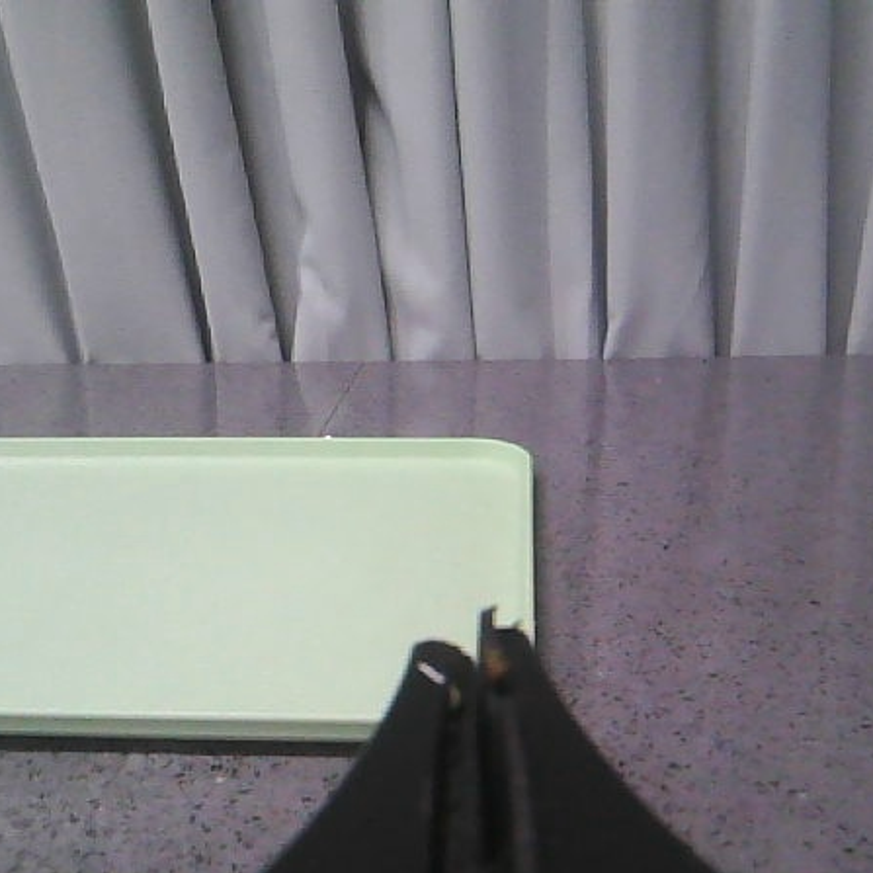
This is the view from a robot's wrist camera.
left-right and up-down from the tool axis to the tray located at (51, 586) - 17.1 cm to the left, 12.3 cm down.
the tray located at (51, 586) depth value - 39.8 cm.
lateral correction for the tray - 17.1 cm to the left.
